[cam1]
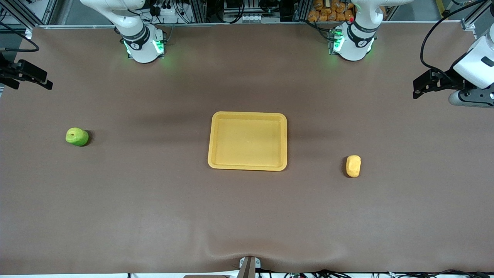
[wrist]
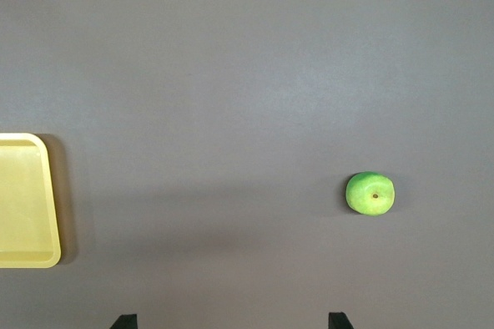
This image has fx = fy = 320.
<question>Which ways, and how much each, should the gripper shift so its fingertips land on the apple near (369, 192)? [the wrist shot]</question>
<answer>0.211 m to the right, 0.029 m up, 0.390 m forward</answer>
